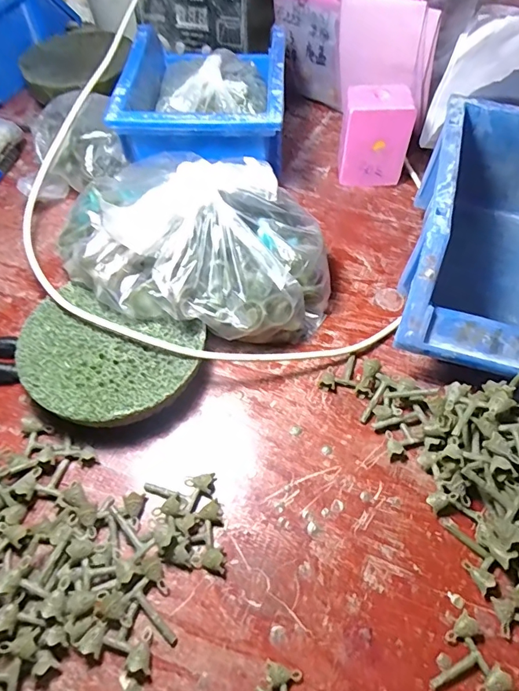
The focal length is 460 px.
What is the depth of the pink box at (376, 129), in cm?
36.4
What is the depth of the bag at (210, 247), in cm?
29.5
